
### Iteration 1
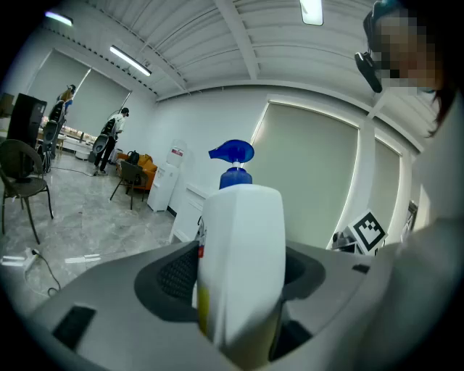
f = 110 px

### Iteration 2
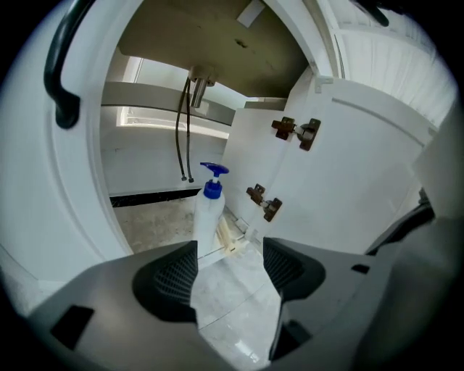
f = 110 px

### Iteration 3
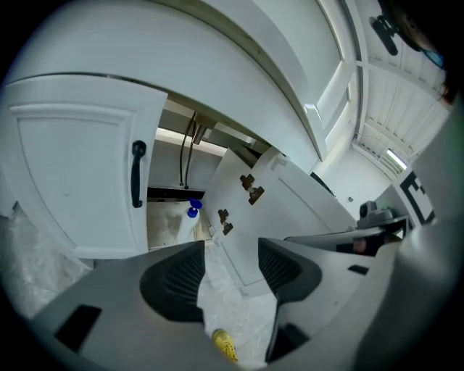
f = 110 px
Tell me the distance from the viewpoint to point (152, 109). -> 0.09 meters
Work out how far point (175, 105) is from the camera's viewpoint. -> 0.38 meters
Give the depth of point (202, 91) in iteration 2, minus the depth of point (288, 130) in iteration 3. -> 0.03 meters
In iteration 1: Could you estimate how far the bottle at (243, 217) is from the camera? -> 0.07 meters
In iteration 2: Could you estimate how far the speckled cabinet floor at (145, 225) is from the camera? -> 0.23 meters
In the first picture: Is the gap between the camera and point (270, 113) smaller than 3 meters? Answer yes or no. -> yes
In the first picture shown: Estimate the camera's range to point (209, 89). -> 2.14 meters
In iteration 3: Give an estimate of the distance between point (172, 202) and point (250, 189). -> 0.39 meters
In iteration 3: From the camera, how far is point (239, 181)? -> 0.39 meters
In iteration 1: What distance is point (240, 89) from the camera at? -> 1.83 meters
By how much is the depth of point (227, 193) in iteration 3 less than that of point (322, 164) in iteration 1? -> 0.83 meters
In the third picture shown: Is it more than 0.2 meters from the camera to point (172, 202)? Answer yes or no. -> yes
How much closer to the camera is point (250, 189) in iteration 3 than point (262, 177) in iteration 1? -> 1.22 meters
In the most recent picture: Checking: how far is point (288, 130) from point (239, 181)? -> 0.23 meters
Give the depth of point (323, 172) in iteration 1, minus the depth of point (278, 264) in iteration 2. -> 1.19 meters
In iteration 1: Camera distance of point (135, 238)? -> 0.93 meters
